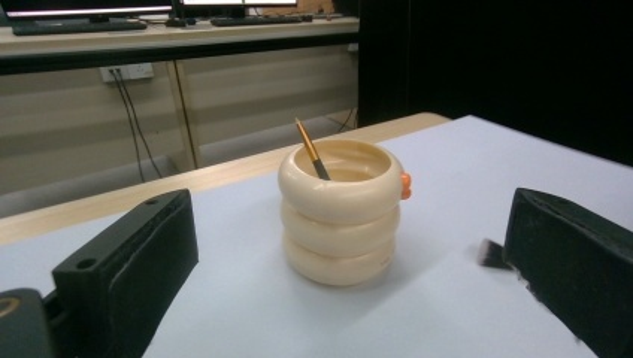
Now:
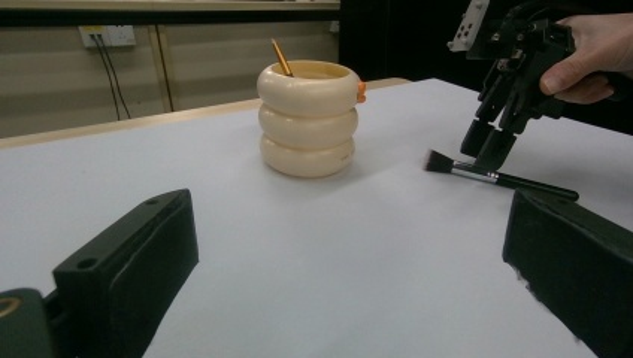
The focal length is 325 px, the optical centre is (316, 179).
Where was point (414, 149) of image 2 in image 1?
[464, 231]
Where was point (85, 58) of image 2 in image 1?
[104, 92]
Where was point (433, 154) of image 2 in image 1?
[491, 247]
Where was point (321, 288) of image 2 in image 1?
out of view
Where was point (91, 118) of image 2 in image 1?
[110, 151]
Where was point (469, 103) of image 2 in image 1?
[516, 152]
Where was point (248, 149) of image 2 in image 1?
[268, 236]
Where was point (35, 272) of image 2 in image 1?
out of view
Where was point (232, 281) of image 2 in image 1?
out of view
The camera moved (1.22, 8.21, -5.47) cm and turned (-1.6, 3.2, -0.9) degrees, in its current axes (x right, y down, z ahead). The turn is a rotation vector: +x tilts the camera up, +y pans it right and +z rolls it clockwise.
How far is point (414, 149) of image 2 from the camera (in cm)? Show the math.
Same point in image 1: (464, 231)
Lens distortion: small
Corrected for the turn = (464, 231) rotated by (1.6, -3.2, 0.9) degrees = (441, 223)
Parallax in y = 223 - 149 = 74 px
Pixels from centre = 223 - 179 = 44 px
Depth = (focal length · move down - pixels from centre · move ahead) / parallax = (325 · 8.21 - 44 · (-5.47)) / 74 = (2668.25 - (-240.68)) / 74 = 2908.93 / 74 = 39.3 cm
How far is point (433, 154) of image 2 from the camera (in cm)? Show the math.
Same point in image 1: (491, 247)
Lens distortion: small
Corrected for the turn = (491, 247) rotated by (1.6, -3.2, 0.9) degrees = (466, 238)
Parallax in y = 238 - 154 = 84 px
Pixels from centre = 238 - 179 = 59 px
Depth = (focal length · move down - pixels from centre · move ahead) / parallax = (325 · 8.21 - 59 · (-5.47)) / 84 = (2668.25 - (-322.73)) / 84 = 2990.98 / 84 = 35.6 cm
